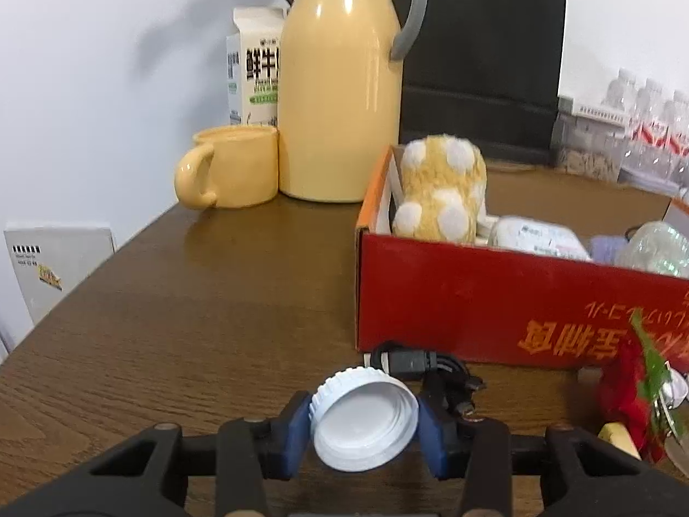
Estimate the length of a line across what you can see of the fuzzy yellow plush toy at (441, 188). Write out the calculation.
Physical size ≈ 5.9 cm
Endpoints: (401, 184), (485, 193)
Size in the image = sqrt((485 - 401)^2 + (193 - 184)^2) = 84 px
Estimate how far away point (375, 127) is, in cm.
40.2
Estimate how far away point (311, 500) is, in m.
0.145
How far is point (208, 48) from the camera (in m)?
0.570
